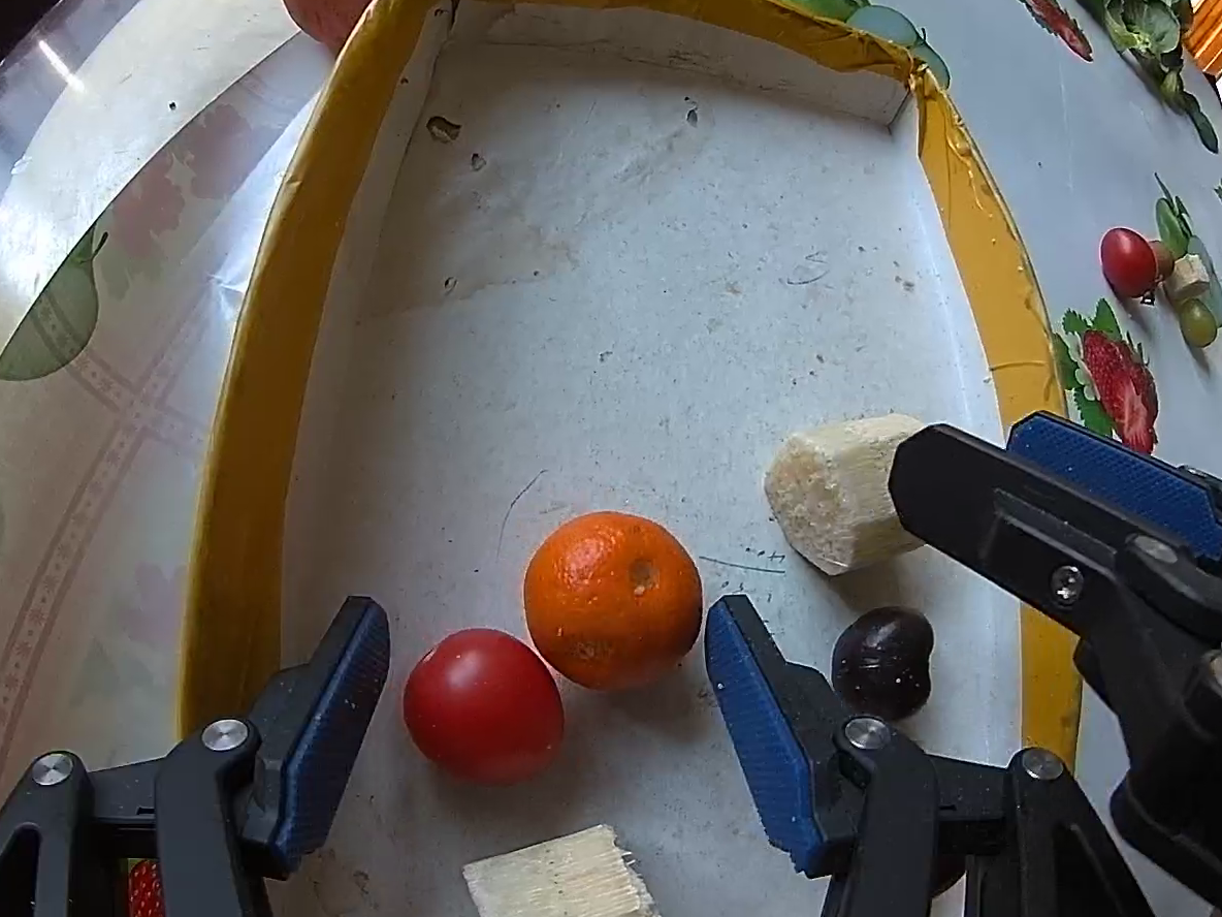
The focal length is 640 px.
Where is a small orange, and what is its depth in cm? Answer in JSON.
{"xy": [614, 593], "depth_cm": 11.3}
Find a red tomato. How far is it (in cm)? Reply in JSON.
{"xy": [482, 704], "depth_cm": 10.8}
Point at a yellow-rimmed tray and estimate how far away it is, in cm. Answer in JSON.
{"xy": [539, 313], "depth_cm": 16.6}
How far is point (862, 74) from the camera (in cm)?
19.0
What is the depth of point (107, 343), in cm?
14.4
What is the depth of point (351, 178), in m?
0.142
